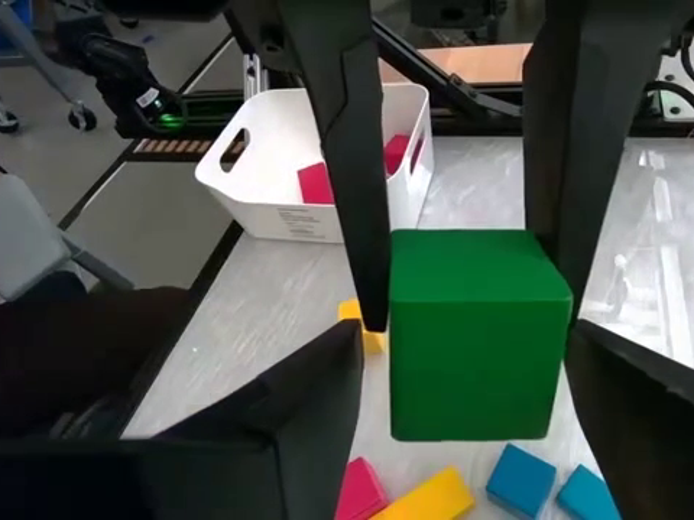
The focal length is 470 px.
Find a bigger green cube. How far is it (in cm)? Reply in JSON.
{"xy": [477, 340], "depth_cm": 7.7}
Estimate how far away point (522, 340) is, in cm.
7.7
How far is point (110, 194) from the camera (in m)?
1.81
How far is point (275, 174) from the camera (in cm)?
51.7
